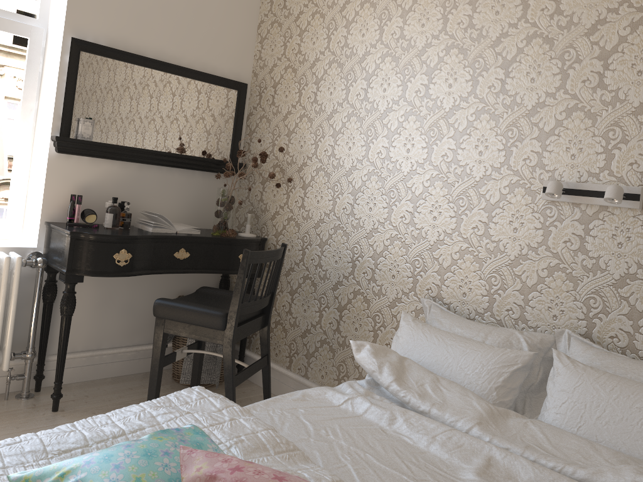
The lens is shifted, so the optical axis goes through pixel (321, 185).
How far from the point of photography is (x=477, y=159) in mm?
2256

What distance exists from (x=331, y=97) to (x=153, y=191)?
43.8 inches

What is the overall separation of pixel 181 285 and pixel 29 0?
5.65 ft

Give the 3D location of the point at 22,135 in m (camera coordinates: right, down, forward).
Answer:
(-1.53, -0.25, 2.83)

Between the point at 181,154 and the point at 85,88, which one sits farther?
the point at 181,154

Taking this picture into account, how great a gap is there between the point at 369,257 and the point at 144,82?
153 cm

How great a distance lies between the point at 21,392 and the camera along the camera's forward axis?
260cm

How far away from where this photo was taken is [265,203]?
10.6ft

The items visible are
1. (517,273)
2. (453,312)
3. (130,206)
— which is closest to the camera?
(517,273)

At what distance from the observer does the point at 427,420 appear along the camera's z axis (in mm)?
1556

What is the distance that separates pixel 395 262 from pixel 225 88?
60.7 inches

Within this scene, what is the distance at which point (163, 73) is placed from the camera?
306 cm

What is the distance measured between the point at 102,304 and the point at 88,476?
216 centimetres

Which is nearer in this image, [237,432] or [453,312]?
[237,432]

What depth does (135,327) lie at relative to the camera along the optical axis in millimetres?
3065

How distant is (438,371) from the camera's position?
1.88m

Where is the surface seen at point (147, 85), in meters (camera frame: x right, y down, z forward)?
(-0.94, -0.54, 3.00)

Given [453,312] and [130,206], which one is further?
[130,206]

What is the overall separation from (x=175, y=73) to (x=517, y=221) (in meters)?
2.00

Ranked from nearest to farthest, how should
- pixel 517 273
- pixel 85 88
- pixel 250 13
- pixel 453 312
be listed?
pixel 517 273 < pixel 453 312 < pixel 85 88 < pixel 250 13

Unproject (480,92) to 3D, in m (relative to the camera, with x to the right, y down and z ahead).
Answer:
(0.65, -0.38, 2.28)

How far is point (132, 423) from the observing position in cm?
132

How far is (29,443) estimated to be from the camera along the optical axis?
1.20 m
